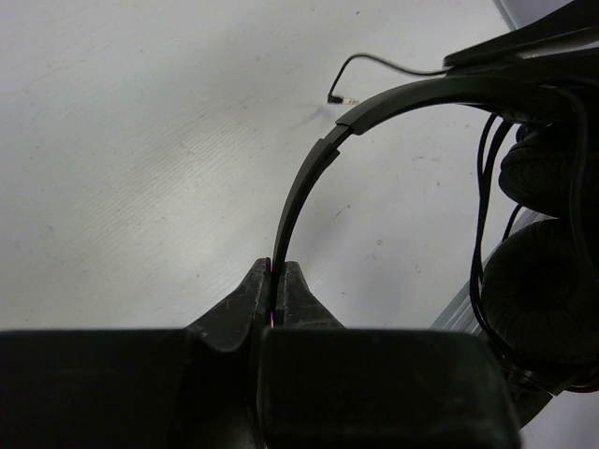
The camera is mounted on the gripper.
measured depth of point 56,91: 26.9 cm
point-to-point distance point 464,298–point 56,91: 42.5 cm
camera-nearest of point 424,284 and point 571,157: point 571,157
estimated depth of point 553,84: 13.2 cm
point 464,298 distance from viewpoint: 39.9 cm
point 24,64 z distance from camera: 26.3 cm
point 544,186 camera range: 14.0 cm
